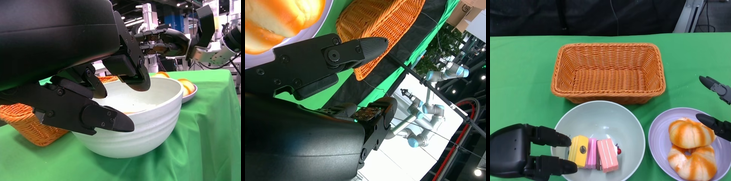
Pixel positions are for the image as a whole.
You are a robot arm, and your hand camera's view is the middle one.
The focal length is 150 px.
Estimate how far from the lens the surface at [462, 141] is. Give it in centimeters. approx. 325.6 cm
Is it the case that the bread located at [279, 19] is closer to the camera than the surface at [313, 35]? yes
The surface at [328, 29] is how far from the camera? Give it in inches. approx. 11.2 in
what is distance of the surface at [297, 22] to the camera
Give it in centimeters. approx. 13.0 cm
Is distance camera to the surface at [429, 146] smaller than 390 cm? yes
